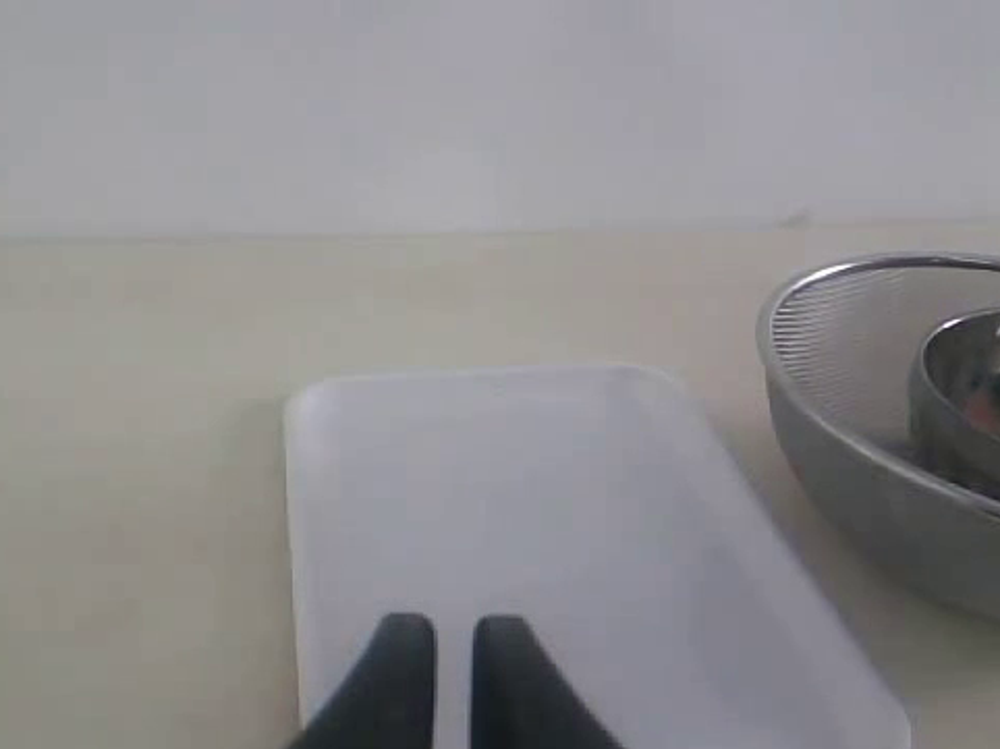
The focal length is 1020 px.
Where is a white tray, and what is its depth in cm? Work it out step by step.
Pixel: (536, 519)
Edge pixels: (294, 627), (799, 562)
Size in pixels = sqrt((799 - 294)**2 + (627 - 562)**2) = 509 px
True size ~ 19.8 cm
Depth = focal length * true size / size in pixels = 1020 * 19.8 / 509 = 39.7 cm
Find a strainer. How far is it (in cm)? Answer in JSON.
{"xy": [849, 476], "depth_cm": 35.5}
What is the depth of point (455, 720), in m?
0.338
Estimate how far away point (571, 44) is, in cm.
62.1
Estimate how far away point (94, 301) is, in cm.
58.1
